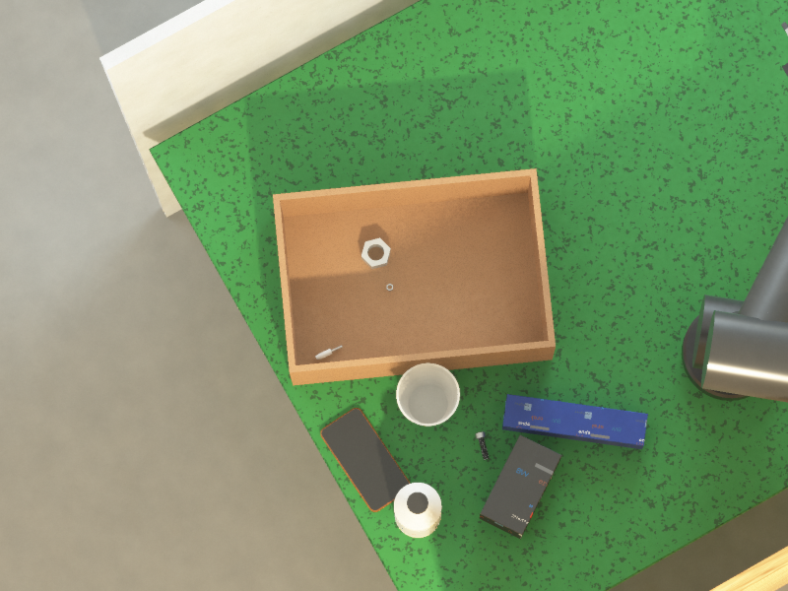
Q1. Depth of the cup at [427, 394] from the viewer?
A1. 4.43 metres or so.

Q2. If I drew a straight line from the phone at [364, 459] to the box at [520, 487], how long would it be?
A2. Straight line: 0.23 metres.

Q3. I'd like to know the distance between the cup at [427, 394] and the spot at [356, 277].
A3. I'd say 0.20 metres.

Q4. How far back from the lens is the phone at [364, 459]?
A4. Around 4.41 metres.

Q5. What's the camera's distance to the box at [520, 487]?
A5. Its depth is about 4.34 metres.

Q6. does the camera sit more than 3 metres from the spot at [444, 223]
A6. yes

